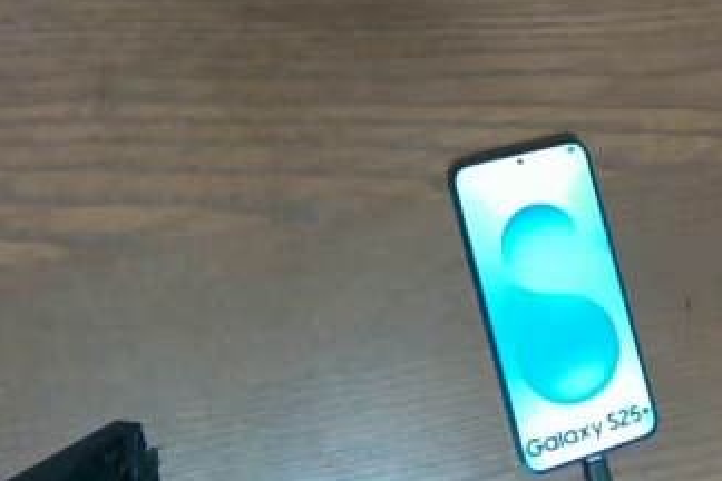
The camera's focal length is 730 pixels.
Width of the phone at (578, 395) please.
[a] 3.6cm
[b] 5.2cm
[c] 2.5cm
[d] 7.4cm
[d]
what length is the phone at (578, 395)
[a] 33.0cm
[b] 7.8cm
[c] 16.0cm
[c]
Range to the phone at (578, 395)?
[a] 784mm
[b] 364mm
[b]
